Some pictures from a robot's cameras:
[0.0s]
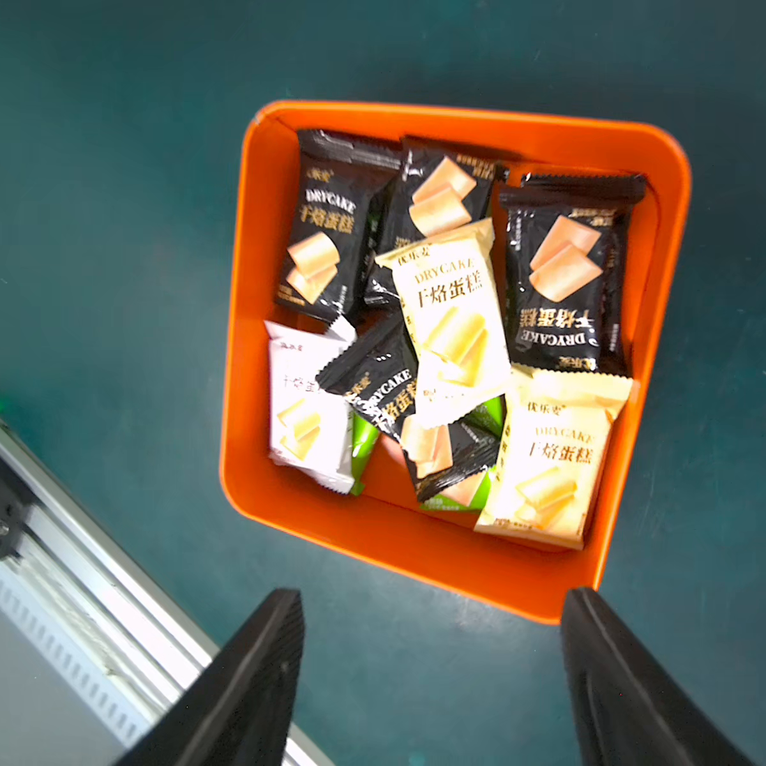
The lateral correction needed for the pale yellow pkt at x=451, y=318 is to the right.
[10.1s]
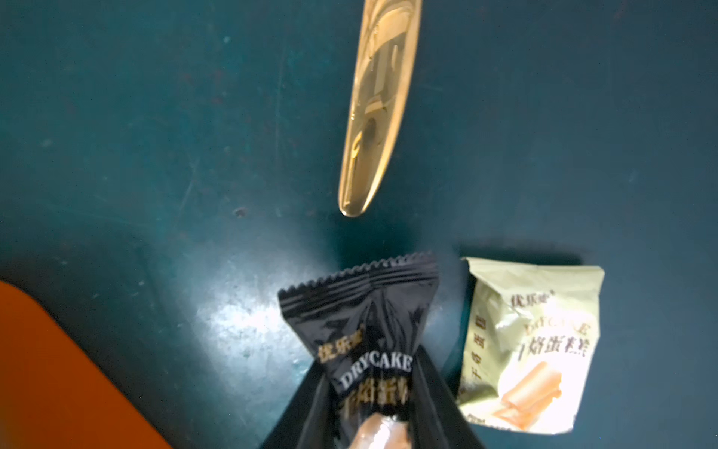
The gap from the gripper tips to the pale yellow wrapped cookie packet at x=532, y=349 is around 2.4 inches.
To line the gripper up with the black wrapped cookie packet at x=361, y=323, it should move 0.2 inches left and 1.1 inches up.
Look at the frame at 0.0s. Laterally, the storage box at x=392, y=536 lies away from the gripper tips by 0.6 inches left.
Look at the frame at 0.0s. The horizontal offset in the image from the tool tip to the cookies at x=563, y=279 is 2.4 inches right.
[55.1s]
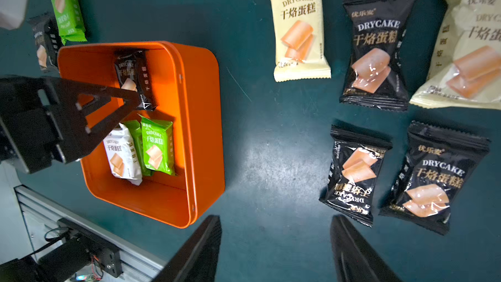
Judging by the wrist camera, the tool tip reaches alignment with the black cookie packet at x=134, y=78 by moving up.
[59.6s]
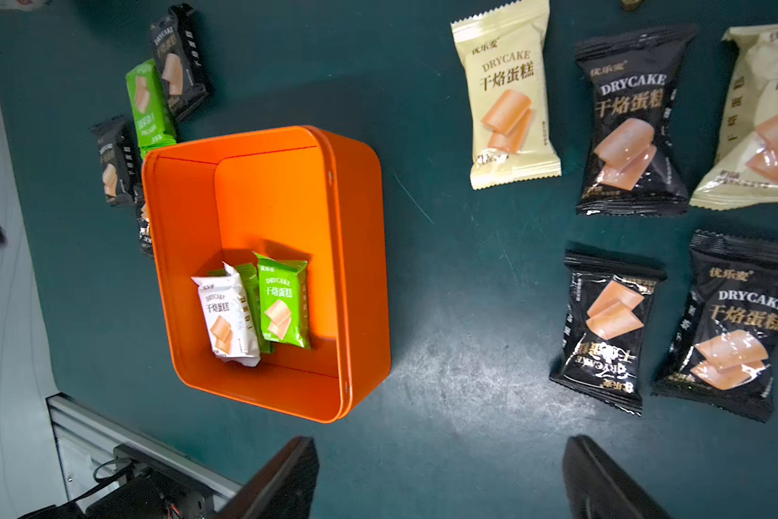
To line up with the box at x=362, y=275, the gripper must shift left.
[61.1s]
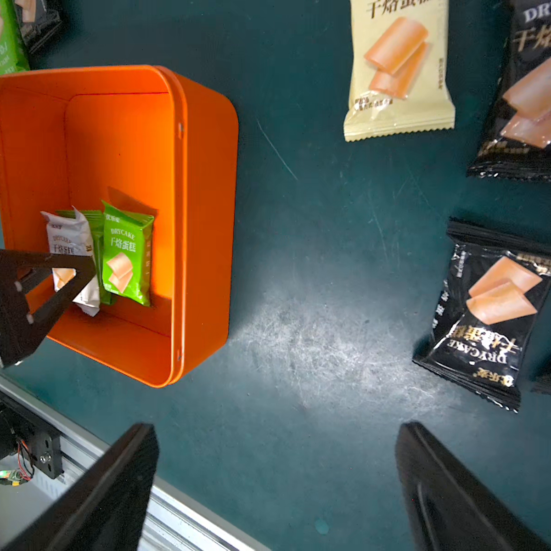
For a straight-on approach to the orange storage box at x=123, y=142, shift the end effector 5.0 inches left and 2.4 inches up.
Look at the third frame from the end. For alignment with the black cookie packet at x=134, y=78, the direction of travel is left.
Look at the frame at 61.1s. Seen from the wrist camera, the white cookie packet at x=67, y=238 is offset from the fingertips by 6.8 inches left.
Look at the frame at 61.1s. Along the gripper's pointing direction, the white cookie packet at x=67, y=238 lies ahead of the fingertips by 7.1 inches.
